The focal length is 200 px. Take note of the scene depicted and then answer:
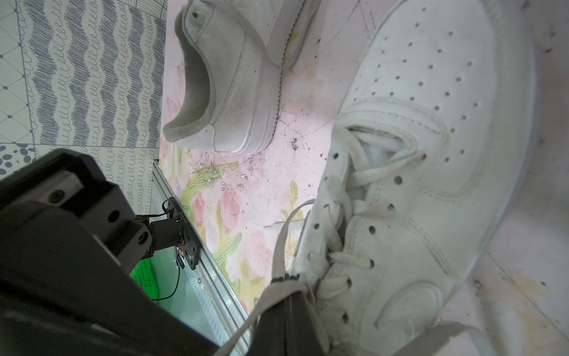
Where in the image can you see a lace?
(279, 249)

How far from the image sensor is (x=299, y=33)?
8.48 inches

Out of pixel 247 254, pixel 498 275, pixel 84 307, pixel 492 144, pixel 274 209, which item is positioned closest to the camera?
pixel 84 307

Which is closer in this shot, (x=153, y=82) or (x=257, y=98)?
(x=257, y=98)

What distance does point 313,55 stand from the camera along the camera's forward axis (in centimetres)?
20.7

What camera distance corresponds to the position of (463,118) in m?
0.090

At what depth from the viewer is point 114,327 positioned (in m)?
0.062

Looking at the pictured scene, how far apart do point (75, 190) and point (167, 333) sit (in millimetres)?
78

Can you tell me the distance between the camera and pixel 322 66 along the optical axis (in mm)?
200

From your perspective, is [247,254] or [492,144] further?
[247,254]

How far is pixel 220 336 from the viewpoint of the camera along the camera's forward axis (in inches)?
15.04

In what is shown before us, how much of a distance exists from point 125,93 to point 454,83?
2.357 ft

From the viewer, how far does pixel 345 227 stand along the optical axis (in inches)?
3.91

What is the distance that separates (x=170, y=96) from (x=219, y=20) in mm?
440

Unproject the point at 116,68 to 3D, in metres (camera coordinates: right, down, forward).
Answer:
(-0.438, -0.259, 0.526)

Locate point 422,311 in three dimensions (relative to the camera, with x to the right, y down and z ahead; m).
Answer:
(0.069, 0.063, 0.098)

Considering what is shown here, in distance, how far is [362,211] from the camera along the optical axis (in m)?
0.097

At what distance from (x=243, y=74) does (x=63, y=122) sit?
1.968 ft
